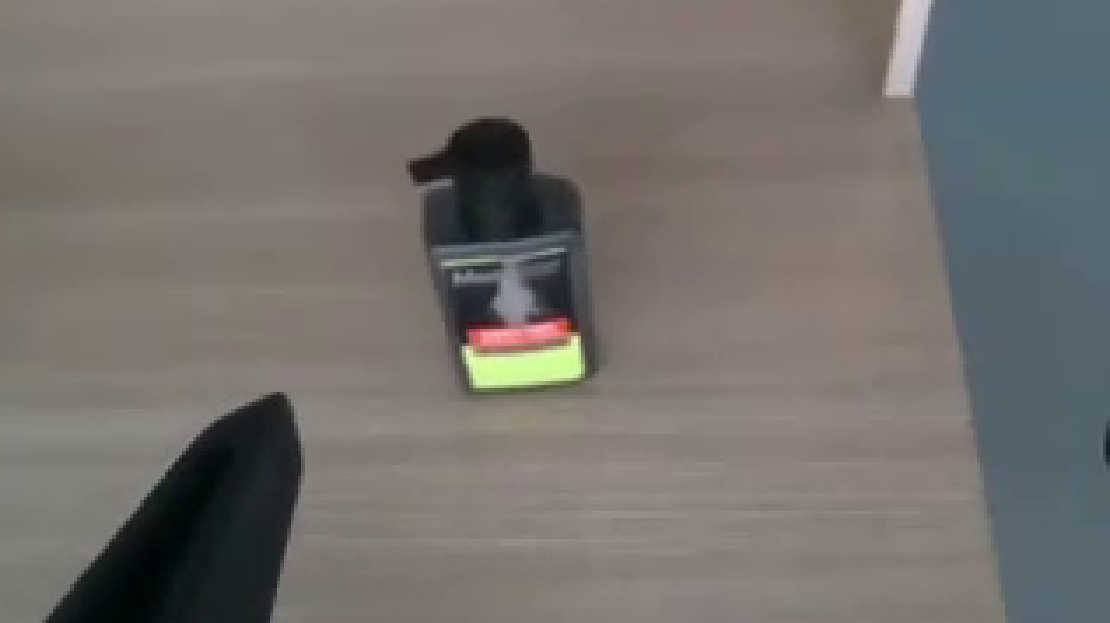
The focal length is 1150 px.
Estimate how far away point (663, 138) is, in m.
0.599
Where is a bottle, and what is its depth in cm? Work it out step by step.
Position in the image: (509, 260)
Edge pixels: (431, 271), (582, 240)
Size in the image = √((582 − 431)² + (271 − 240)²) = 154 px
True size ≈ 6.0 cm
Depth = focal length × true size ÷ size in the image = 1150 × 6.0 ÷ 154 = 44.8 cm
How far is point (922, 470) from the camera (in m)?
0.491
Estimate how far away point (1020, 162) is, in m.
1.534
